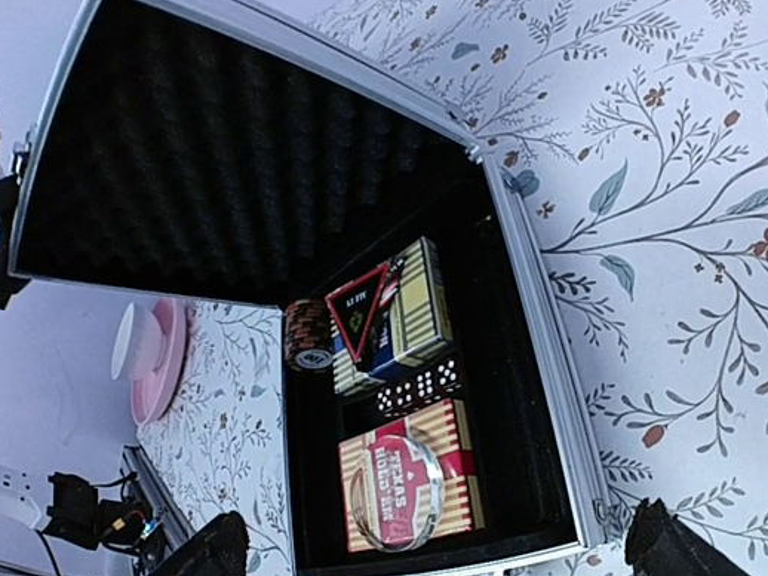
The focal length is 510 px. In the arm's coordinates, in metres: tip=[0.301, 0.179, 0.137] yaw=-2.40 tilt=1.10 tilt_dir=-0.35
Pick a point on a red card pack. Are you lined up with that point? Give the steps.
Red card pack: pixel (401, 486)
Spot straight below the gripper: (657, 513)
Error right in the picture: about -0.117 m
Error up in the picture: about 0.023 m
Picture right, in the arm's axes = (cos(yaw), sin(yaw)) = (cos(-2.40), sin(-2.40)) = (-0.737, -0.675)
Picture up, in the arm's axes = (-sin(yaw), cos(yaw)) = (0.675, -0.737)
Move = error right * picture right + error up * picture up = -0.117 * (-0.737, -0.675) + 0.023 * (0.675, -0.737) = (0.102, 0.062) m
Target = tip + move = (0.301, 0.179) + (0.102, 0.062) = (0.403, 0.241) m
Length of the move = sqrt(0.102^2 + 0.062^2) = 0.119 m
Lined up (within 0.02 m)? 0.119 >= 0.02, so no
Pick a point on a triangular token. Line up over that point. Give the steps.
Triangular token: pixel (359, 311)
Spot straight below the gripper: (657, 513)
Error right in the picture: about -0.146 m
Error up in the picture: about 0.127 m
Picture right, in the arm's axes = (cos(yaw), sin(yaw)) = (cos(-2.40), sin(-2.40)) = (-0.737, -0.675)
Picture up, in the arm's axes = (-sin(yaw), cos(yaw)) = (0.675, -0.737)
Move = error right * picture right + error up * picture up = -0.146 * (-0.737, -0.675) + 0.127 * (0.675, -0.737) = (0.193, 0.005) m
Target = tip + move = (0.301, 0.179) + (0.193, 0.005) = (0.494, 0.184) m
Length of the move = sqrt(0.193^2 + 0.005^2) = 0.193 m
Lined up before moving (within 0.02 m)? 0.193 >= 0.02, so no
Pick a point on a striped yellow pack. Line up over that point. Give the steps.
Striped yellow pack: pixel (427, 293)
Spot straight below the gripper: (657, 513)
Error right in the picture: about -0.095 m
Error up in the picture: about 0.123 m
Picture right, in the arm's axes = (cos(yaw), sin(yaw)) = (cos(-2.40), sin(-2.40)) = (-0.737, -0.675)
Picture up, in the arm's axes = (-sin(yaw), cos(yaw)) = (0.675, -0.737)
Move = error right * picture right + error up * picture up = -0.095 * (-0.737, -0.675) + 0.123 * (0.675, -0.737) = (0.153, -0.027) m
Target = tip + move = (0.301, 0.179) + (0.153, -0.027) = (0.454, 0.152) m
Length of the move = sqrt(0.153^2 + (-0.027)^2) = 0.155 m
Lined up before moving (within 0.02 m)? 0.155 >= 0.02, so no
